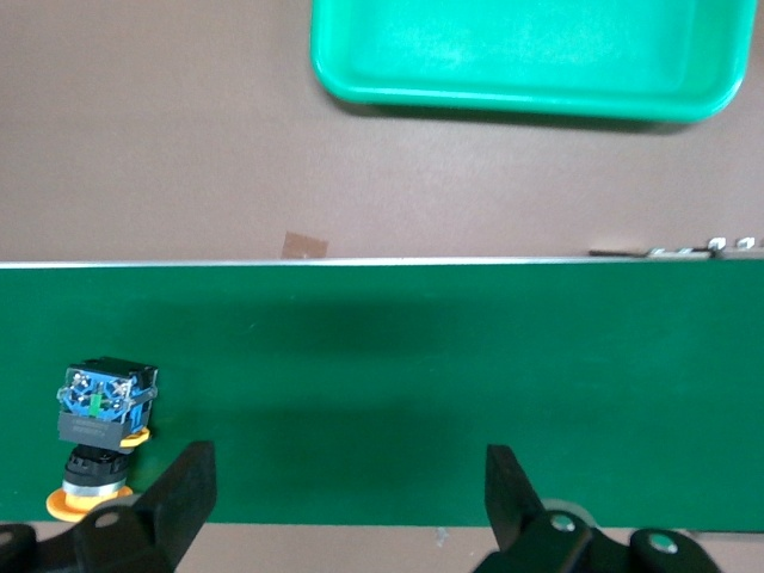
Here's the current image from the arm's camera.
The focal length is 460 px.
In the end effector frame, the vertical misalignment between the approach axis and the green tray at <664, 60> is 18.7 cm up.
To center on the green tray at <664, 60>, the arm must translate right.
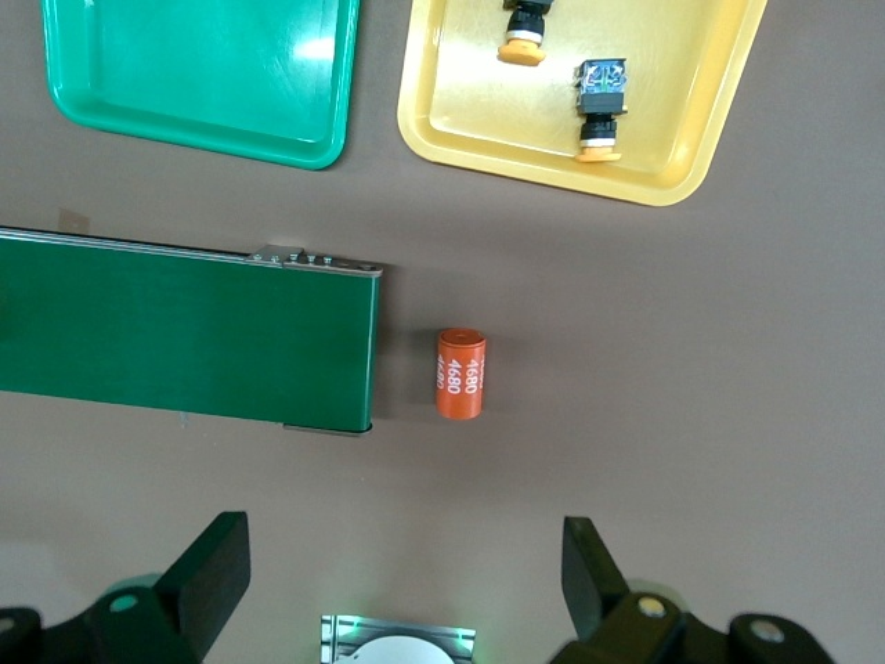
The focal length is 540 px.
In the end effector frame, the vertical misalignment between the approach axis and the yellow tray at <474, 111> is 21.7 cm up.
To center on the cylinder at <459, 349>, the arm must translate right.
